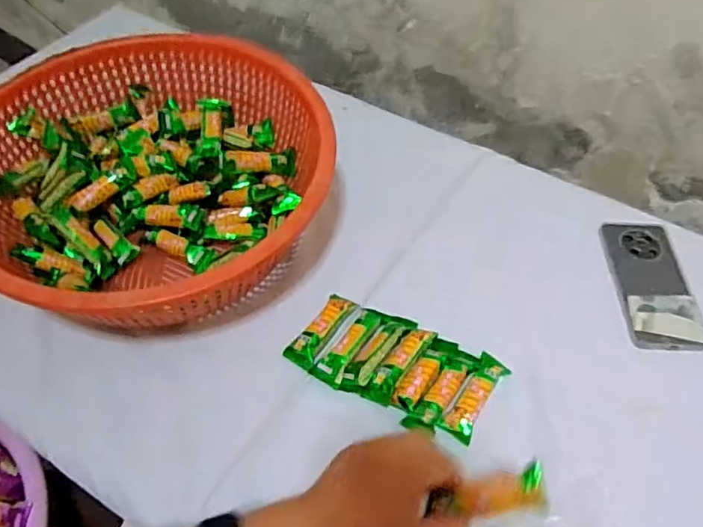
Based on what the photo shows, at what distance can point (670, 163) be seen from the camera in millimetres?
812

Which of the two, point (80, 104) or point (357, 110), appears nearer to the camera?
point (80, 104)

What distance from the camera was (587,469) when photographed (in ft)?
1.66

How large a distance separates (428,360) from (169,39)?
1.517 feet

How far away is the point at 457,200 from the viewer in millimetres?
693

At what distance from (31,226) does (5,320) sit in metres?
0.10

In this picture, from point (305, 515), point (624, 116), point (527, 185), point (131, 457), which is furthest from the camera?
point (624, 116)

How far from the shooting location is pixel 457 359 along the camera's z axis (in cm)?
54.7

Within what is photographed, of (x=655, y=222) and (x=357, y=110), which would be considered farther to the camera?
(x=357, y=110)

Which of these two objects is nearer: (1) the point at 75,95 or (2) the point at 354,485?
(2) the point at 354,485

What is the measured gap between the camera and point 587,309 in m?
0.61

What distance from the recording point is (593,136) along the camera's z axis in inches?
33.01

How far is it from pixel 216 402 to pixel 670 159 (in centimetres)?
68.0

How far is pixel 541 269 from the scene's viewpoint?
2.109ft

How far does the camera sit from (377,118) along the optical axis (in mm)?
787

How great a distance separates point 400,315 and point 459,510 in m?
0.24

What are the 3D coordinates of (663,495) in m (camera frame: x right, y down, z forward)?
(0.262, 0.196, 0.494)

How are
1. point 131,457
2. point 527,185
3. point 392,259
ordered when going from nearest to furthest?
point 131,457 < point 392,259 < point 527,185

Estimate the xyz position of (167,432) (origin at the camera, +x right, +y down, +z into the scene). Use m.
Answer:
(-0.163, 0.149, 0.505)

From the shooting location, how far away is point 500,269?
2.120 ft

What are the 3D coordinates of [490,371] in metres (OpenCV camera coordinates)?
(0.129, 0.101, 0.546)

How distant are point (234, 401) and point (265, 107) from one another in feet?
1.12

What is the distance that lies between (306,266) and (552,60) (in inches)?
18.16
